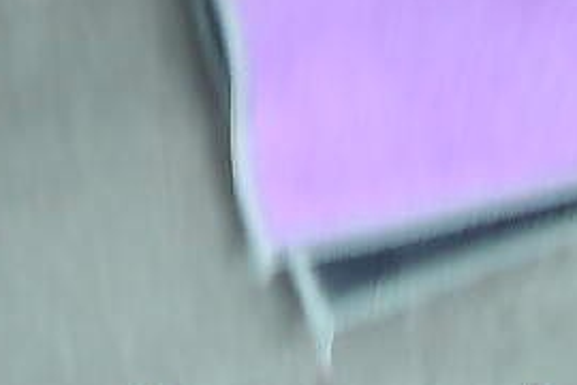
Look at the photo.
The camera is 29 centimeters above the table.
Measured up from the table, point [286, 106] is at 2 centimeters.
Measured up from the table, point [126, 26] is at 0 centimeters.
